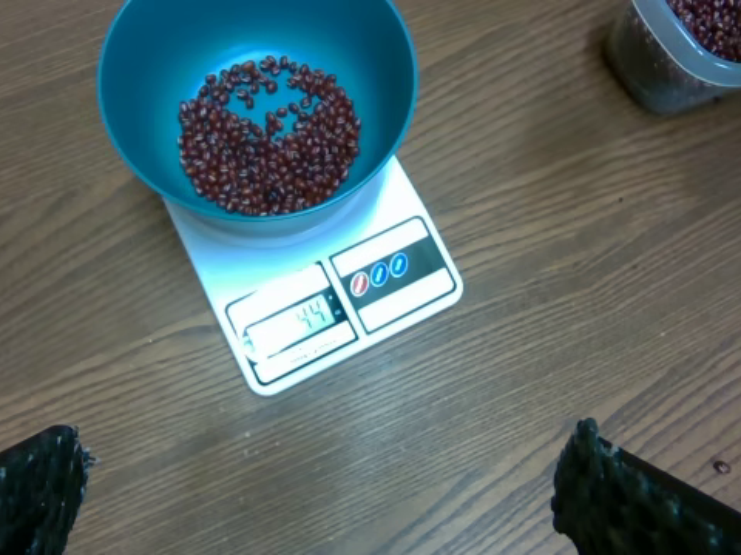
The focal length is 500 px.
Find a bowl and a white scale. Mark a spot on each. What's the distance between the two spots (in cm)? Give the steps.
Bowl: at (175, 40), depth ≈ 30.0 cm
White scale: at (318, 292), depth ≈ 31.9 cm
Offset in the image plane ≈ 17.5 cm
Depth offset = 31.9 − 30.0 = 1.9 cm
Distance = √(offset in the image plane² + depth offset²) = √(17.5² + 1.9²) = 17.6 cm
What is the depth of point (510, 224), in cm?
35.7
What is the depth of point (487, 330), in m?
0.34
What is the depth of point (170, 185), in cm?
28.8
